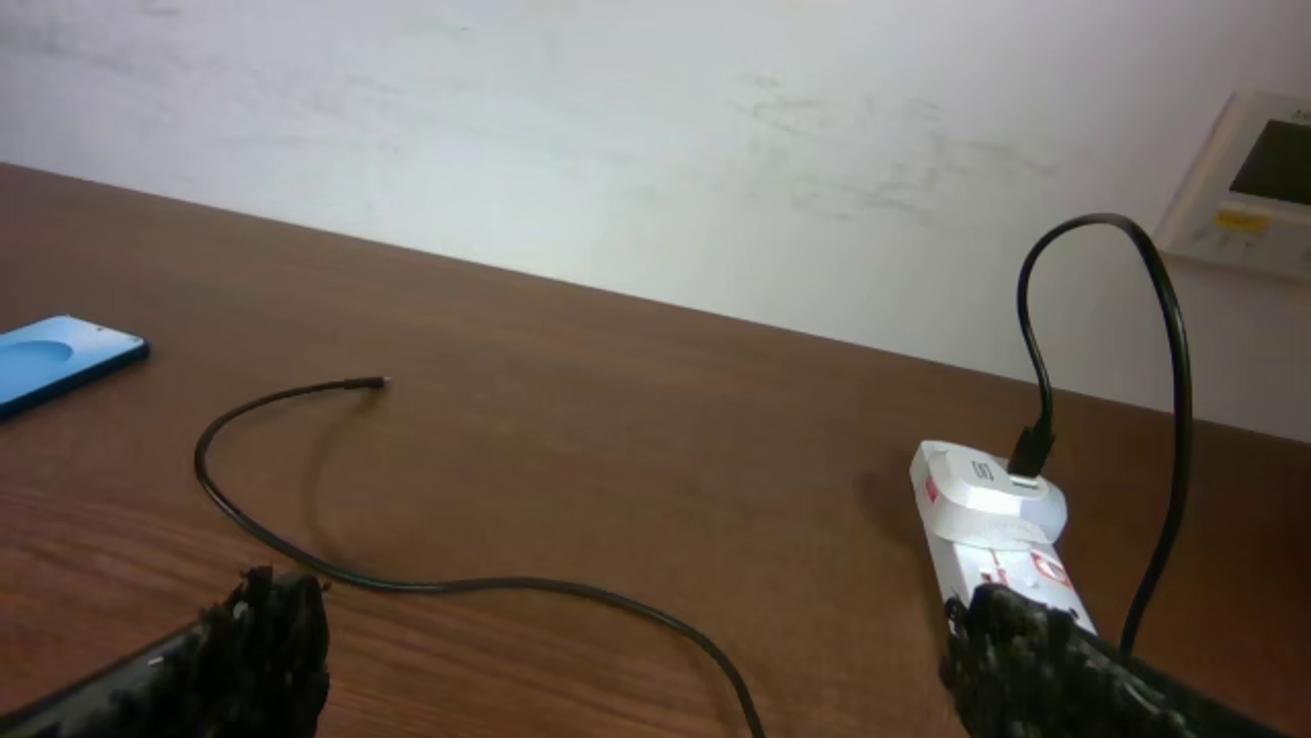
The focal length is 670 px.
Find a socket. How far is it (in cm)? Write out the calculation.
Pixel: (992, 521)
Endpoints: (930, 555), (1063, 524)
Size in pixels = √((1063 - 930)² + (555 - 524)²) = 137 px
Real size ≈ 6.8 cm
Distance from the camera = focal length × real size / size in pixels = 670 × 6.8 / 137 = 33.3 cm
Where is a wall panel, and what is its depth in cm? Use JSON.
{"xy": [1252, 175], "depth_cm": 50.3}
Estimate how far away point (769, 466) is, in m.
0.430
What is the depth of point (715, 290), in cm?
62.2
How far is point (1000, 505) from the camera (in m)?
0.336
